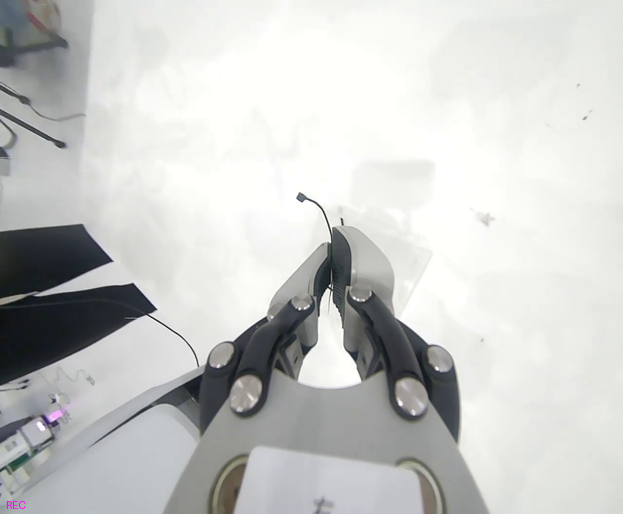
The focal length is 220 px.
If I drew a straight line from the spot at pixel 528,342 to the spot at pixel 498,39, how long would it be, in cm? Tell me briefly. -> Somewhere around 22.4 cm.
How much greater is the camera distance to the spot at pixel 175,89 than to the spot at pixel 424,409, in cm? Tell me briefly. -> Looks like 20.2 cm.
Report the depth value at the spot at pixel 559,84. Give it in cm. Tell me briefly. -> Approximately 13.9 cm.
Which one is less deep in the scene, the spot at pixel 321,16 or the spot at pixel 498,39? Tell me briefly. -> Should be the spot at pixel 498,39.
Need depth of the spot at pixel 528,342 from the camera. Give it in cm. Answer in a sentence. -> It's roughly 17.4 cm from the lens.
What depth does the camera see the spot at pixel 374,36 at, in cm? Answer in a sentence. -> The camera is 17.3 cm from the spot at pixel 374,36.
